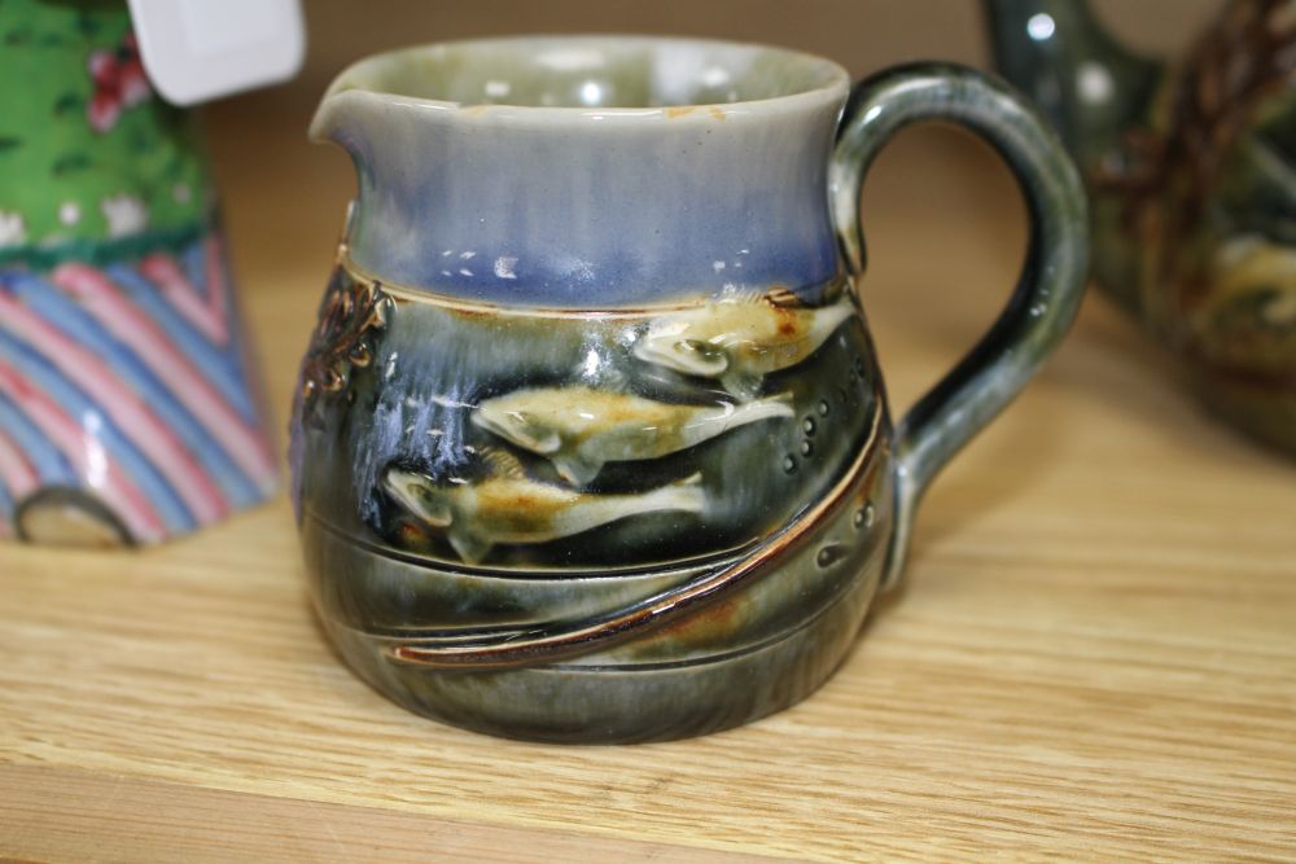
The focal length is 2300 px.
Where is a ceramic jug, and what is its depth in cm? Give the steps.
Pixel: (629, 375)
Edges: (382, 692), (894, 70)
Size in the image = sqrt((894 - 382)**2 + (692 - 70)**2) = 806 px
True size ~ 11.0 cm
Distance from the camera = focal length * true size / size in the image = 2300 * 11.0 / 806 = 31.4 cm
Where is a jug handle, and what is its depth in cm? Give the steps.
Pixel: (1036, 281)
Edges: (896, 580), (966, 68)
Size in the image = sqrt((966 - 896)**2 + (580 - 68)**2) = 517 px
True size ~ 7.7 cm
Distance from the camera = focal length * true size / size in the image = 2300 * 7.7 / 517 = 34.3 cm
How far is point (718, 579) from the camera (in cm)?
31.1
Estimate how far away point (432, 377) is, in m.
0.311
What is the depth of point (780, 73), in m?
0.350
